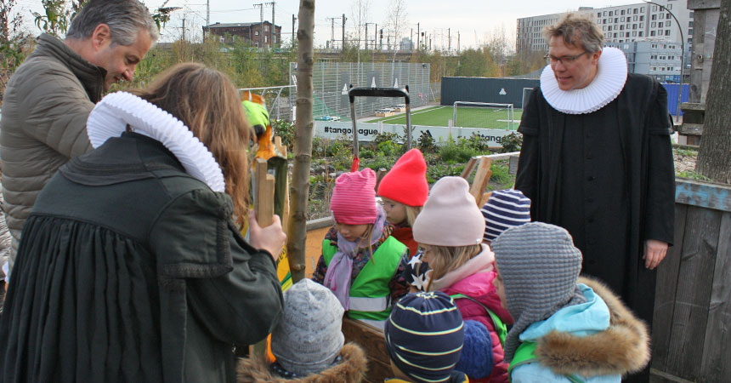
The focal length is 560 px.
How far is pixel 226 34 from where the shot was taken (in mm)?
32062

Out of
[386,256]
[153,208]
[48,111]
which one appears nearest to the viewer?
[153,208]

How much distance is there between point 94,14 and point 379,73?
31222 millimetres

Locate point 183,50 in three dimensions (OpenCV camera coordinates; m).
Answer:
(-5.91, -4.56, 18.17)

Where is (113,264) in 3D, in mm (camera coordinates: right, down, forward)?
(-543, 157, 1208)

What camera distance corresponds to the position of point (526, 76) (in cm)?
5231

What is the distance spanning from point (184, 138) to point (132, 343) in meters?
0.47

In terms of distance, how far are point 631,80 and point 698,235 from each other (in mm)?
1026

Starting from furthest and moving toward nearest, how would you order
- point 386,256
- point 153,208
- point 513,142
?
point 513,142 → point 386,256 → point 153,208

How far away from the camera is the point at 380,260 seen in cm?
257

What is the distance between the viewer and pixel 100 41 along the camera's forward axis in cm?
223

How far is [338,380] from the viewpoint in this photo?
167cm

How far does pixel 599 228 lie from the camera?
2752 mm

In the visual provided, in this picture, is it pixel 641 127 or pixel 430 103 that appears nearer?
pixel 641 127

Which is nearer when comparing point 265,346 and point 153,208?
point 153,208

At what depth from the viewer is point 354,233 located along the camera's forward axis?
102 inches

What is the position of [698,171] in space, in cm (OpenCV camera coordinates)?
(236, -14, 397)

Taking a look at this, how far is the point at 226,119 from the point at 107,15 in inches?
46.6

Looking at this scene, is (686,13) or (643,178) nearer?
(643,178)

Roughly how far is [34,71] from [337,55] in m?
41.0

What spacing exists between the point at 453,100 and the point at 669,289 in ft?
139

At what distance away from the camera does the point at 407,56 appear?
52.5 metres

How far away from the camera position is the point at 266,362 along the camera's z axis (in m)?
1.74
